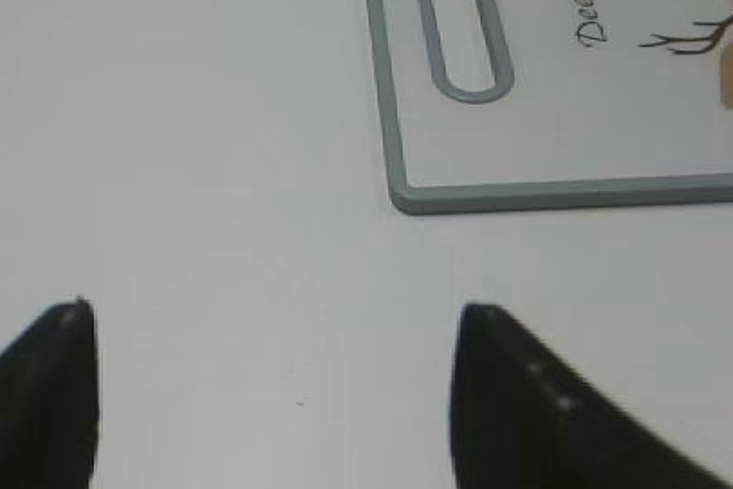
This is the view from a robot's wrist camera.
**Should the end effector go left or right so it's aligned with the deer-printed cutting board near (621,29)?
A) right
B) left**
A

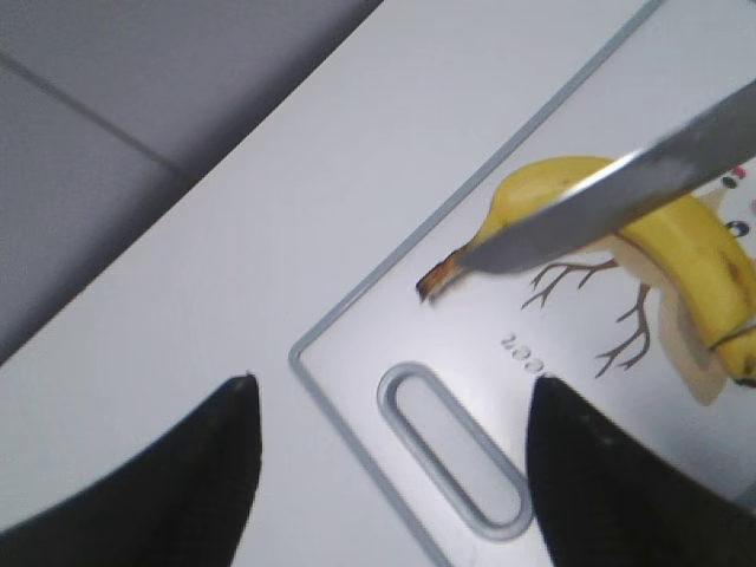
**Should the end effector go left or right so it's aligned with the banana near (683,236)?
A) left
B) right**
B

